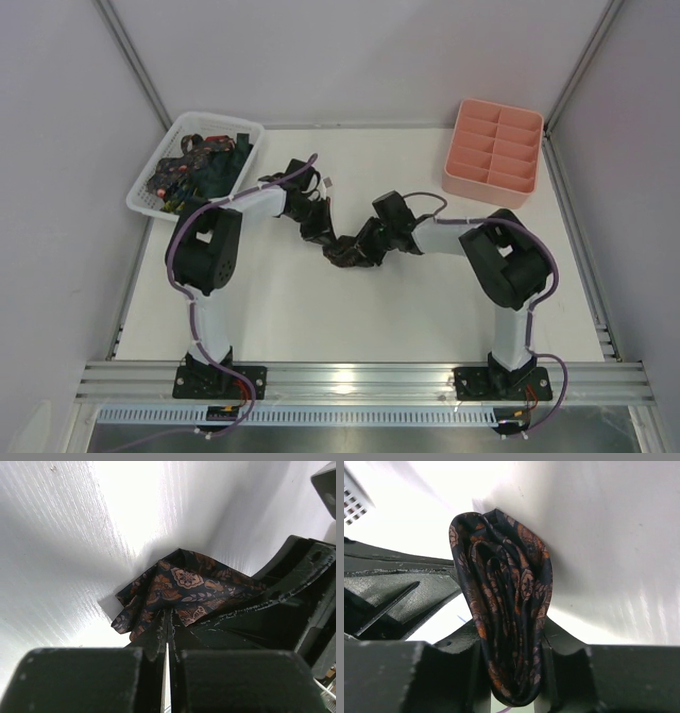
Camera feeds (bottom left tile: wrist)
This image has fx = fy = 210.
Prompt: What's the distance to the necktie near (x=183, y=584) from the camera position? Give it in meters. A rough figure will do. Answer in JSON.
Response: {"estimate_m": 0.13}

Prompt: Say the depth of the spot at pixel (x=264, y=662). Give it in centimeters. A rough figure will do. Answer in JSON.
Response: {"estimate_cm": 3}

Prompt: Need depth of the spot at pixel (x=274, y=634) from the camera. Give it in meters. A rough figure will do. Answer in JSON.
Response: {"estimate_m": 0.13}

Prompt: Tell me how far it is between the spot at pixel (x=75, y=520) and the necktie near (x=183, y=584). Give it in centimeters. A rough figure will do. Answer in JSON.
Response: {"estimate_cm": 7}

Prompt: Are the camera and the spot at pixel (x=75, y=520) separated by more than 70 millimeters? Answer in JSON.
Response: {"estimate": true}

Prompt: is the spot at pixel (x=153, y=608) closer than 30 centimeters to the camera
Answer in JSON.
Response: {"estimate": true}

